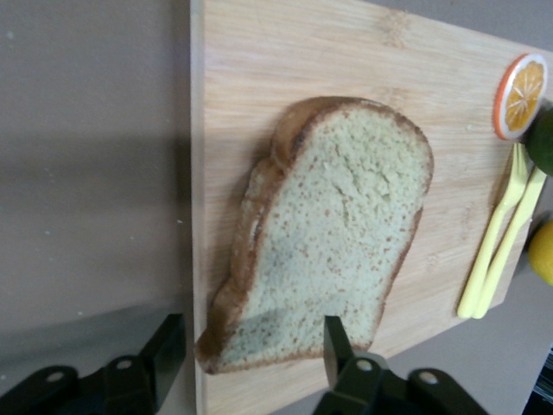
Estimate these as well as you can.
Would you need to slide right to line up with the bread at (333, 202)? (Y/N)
Y
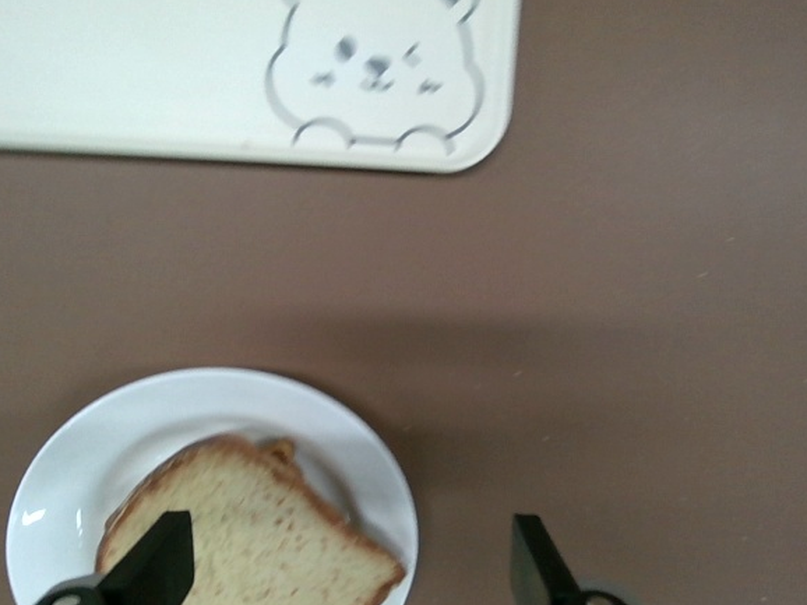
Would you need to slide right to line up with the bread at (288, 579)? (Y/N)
N
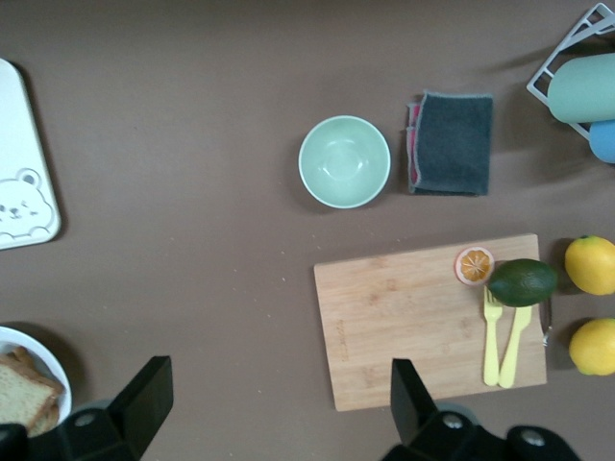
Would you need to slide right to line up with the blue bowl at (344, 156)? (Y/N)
Y
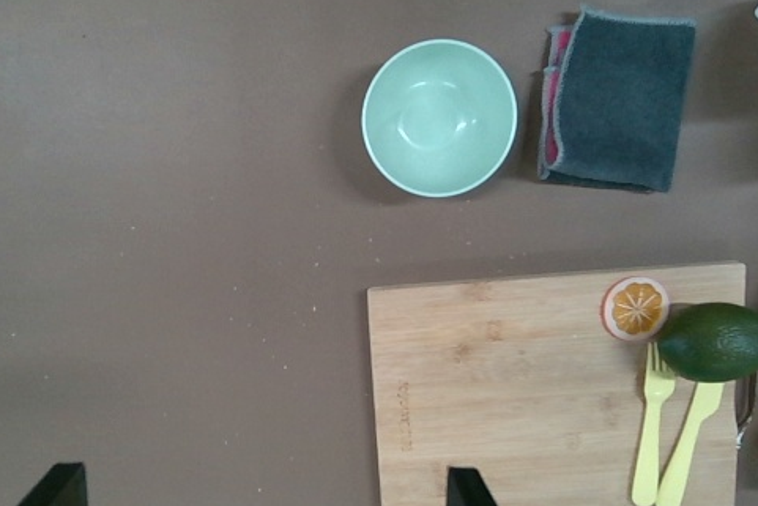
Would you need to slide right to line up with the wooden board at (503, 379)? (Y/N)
Y
